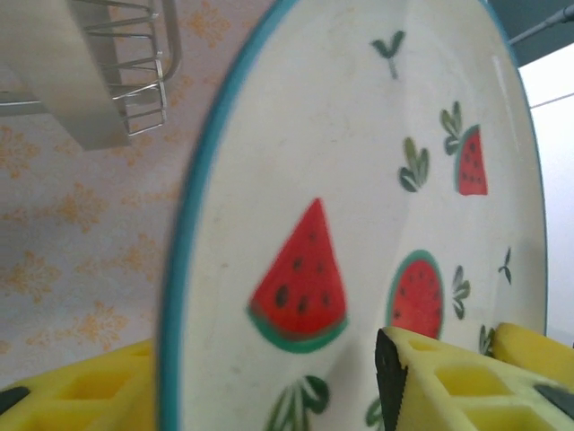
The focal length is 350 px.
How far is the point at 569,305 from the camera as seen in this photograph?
1.578 m

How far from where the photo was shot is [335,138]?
8.6 centimetres

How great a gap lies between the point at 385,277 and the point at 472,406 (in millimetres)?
48

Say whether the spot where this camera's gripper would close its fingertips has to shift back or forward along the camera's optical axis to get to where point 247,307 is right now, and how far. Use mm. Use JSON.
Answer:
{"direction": "back", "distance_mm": 25}

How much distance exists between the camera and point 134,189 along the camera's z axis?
43.2cm

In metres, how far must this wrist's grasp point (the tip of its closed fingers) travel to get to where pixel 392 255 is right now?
0.041

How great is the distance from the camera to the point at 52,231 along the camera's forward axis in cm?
40.7

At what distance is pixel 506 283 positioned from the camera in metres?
0.174

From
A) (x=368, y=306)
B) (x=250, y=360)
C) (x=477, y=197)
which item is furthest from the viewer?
(x=477, y=197)

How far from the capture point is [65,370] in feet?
0.232

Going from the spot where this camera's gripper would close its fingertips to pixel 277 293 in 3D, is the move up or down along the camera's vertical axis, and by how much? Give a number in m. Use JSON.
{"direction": "up", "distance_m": 0.019}

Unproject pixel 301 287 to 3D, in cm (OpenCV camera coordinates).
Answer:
(0.4, 1.6, 7.9)

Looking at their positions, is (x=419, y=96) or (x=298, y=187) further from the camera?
(x=419, y=96)

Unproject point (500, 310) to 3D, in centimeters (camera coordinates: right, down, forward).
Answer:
(10.6, 4.6, 17.0)

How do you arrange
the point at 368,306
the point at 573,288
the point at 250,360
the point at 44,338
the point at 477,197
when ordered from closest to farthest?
the point at 250,360, the point at 368,306, the point at 477,197, the point at 44,338, the point at 573,288

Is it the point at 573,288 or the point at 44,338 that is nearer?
the point at 44,338

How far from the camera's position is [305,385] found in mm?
82

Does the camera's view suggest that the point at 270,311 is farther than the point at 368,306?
No

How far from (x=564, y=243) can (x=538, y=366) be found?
1.835 metres

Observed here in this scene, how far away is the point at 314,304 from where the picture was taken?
0.082 metres

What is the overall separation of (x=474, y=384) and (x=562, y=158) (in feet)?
6.382

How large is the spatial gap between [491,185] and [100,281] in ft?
1.373

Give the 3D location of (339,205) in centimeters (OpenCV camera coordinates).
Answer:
(1.4, -0.3, 8.8)

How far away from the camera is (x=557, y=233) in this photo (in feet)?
5.230

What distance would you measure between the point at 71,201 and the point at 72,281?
0.094m

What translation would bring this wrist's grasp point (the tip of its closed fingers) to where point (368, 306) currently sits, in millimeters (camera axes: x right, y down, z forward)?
(23, -10, 4)

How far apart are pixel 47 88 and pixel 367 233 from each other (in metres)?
0.148
